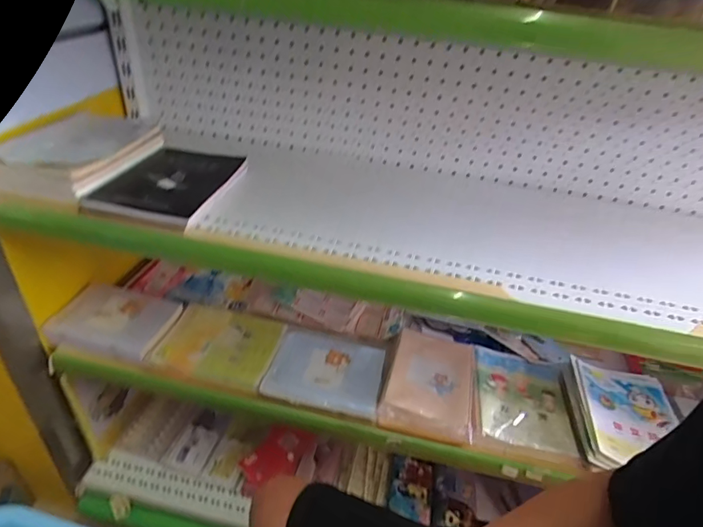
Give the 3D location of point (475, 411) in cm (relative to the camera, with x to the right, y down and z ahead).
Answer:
(18.4, 22.0, 67.1)

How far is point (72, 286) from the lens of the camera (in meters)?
0.824

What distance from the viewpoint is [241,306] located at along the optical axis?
0.857 m

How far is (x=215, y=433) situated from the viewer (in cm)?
95.9

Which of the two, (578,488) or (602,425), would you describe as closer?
(578,488)

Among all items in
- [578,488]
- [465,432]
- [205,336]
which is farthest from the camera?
[205,336]

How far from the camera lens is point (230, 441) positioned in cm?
94.4

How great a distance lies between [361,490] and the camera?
882 mm

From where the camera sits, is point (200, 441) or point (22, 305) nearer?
point (22, 305)

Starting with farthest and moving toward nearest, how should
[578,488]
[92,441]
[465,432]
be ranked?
[92,441]
[465,432]
[578,488]

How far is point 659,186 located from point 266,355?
68.6 centimetres

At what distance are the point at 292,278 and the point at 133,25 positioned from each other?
0.554 meters

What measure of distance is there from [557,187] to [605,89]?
162 mm

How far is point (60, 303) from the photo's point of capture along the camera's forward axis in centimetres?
83.1

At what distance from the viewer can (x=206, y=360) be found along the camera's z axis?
2.326 ft

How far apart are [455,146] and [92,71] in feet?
2.110

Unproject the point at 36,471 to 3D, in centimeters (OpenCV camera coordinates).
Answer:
(-64.2, 42.5, 92.1)

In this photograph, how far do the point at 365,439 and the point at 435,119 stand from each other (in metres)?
0.514

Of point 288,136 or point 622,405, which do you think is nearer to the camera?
point 622,405

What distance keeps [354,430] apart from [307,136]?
0.501 m

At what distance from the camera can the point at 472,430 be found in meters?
0.645

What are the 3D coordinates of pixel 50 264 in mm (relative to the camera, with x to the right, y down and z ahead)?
(-531, 3, 797)

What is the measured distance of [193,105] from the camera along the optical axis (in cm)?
81.8
